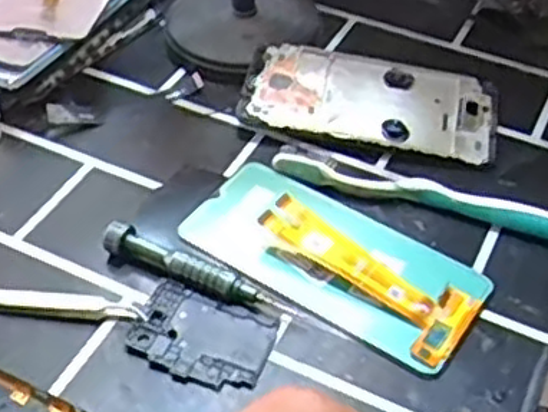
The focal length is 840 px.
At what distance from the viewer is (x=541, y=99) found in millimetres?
541

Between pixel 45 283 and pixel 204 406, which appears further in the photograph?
pixel 45 283

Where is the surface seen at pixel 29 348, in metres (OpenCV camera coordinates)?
(-0.116, 0.067, 0.403)

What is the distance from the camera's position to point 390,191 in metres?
0.468

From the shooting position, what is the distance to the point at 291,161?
478mm

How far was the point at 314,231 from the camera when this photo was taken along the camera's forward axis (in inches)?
17.47

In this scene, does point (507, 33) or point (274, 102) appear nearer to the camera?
point (274, 102)

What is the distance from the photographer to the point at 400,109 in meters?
0.510

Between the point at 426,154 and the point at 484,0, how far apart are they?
0.157m

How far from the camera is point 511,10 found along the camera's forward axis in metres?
0.577

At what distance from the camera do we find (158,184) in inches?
18.87

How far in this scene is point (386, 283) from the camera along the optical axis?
42.0 cm

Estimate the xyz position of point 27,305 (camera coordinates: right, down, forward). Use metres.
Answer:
(-0.120, 0.048, 0.416)

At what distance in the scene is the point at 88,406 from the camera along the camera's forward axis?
0.382 metres

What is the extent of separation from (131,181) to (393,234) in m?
0.153

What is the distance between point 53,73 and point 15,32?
0.034 m

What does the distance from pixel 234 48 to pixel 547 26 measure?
218mm

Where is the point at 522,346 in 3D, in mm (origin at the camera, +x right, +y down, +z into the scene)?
(121, 68, 408)

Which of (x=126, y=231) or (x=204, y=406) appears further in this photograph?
(x=126, y=231)

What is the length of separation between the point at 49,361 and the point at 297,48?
0.822ft

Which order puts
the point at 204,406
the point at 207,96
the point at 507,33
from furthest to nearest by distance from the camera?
1. the point at 507,33
2. the point at 207,96
3. the point at 204,406

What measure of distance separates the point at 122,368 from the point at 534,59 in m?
0.349

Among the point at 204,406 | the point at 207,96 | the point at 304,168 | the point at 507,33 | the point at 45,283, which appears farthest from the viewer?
the point at 507,33
